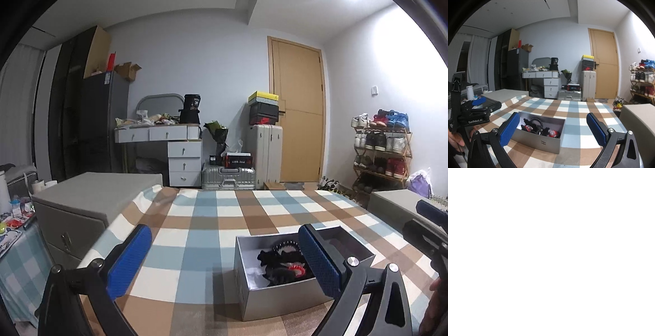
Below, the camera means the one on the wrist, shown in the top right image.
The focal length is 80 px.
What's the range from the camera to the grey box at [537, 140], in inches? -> 6.6 in
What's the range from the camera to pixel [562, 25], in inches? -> 73.6 in
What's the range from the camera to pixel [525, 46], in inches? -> 82.4 in
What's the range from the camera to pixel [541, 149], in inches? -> 6.8 in
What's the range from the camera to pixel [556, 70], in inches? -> 71.2 in
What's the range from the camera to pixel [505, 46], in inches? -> 77.4 in
